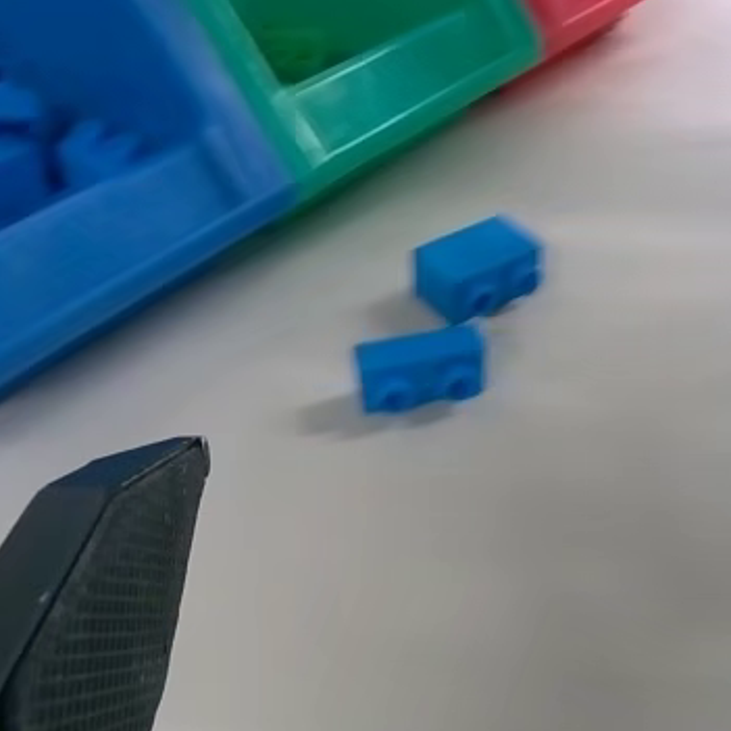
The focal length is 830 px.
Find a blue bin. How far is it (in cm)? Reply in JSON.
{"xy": [15, 144], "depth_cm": 23.5}
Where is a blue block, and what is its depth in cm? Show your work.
Pixel: (482, 265)
Endpoints: (416, 295), (540, 246)
Size in pixels = sqrt((540 - 416)**2 + (295 - 246)**2) = 133 px
Real size ~ 3.7 cm
Distance from the camera = focal length * real size / size in pixels = 830 * 3.7 / 133 = 23.1 cm
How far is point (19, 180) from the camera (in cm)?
23.5
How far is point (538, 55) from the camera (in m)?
0.29
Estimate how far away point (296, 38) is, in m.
0.33
